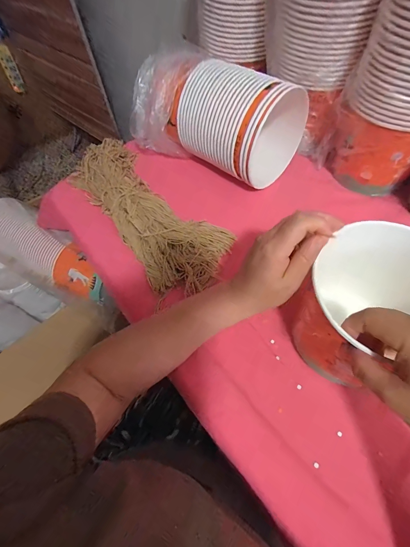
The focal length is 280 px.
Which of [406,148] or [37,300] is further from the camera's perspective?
[37,300]

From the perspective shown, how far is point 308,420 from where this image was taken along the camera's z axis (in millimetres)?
333

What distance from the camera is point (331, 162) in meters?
0.536

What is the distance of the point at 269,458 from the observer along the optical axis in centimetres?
32.0

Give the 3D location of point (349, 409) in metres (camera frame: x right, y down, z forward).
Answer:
(0.174, 0.163, 0.333)

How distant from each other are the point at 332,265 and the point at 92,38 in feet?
4.702

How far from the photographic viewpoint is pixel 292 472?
31.0 centimetres

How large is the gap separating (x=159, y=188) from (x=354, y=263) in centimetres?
62.1

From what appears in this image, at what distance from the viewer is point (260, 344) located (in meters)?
0.378

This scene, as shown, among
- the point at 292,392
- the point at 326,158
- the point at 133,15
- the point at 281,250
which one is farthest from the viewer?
the point at 133,15

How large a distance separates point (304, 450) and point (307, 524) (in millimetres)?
65

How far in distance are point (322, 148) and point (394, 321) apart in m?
0.441

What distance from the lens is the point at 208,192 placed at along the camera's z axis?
0.902m

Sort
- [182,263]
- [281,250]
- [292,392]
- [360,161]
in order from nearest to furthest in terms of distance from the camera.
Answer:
[281,250], [292,392], [182,263], [360,161]

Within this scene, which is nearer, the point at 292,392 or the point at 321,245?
the point at 321,245

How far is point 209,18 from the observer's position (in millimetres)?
519

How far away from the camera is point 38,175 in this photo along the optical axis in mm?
1905

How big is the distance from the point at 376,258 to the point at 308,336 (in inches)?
5.07

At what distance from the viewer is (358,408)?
33.3 centimetres

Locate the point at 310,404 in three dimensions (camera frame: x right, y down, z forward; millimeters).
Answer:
(130, 160, 341)

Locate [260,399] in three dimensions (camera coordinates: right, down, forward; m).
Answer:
(0.070, 0.159, 0.349)

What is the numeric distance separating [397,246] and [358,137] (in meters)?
0.238

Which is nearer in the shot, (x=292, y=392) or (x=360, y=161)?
(x=292, y=392)
